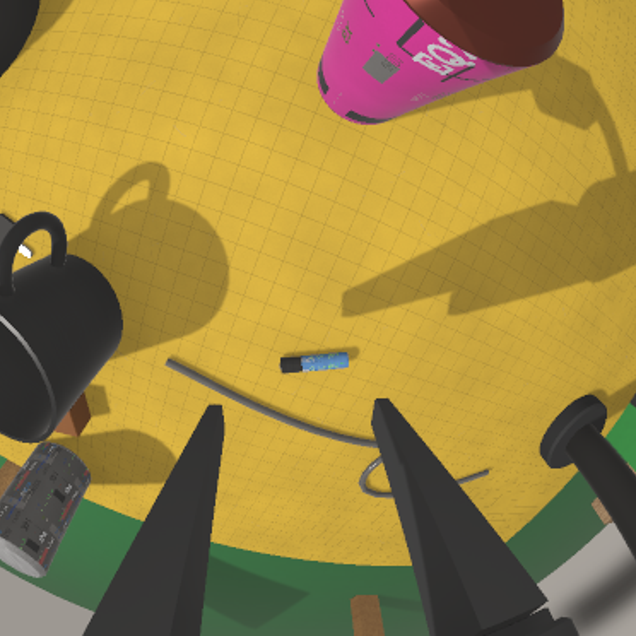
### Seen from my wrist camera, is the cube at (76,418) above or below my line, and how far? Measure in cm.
Down: 6.2 centimeters.

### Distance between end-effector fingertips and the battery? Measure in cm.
6.9 centimeters.

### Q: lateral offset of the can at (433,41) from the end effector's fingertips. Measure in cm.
Right: 2.3 centimeters.

